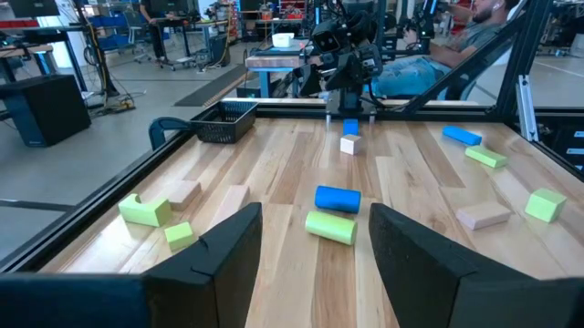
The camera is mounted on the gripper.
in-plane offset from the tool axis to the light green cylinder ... Right: 2 in and down: 6 in.
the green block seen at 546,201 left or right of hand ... Right.
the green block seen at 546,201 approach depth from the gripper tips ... 10 in.
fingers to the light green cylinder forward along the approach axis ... 9 in.
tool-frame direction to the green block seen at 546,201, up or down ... Down.
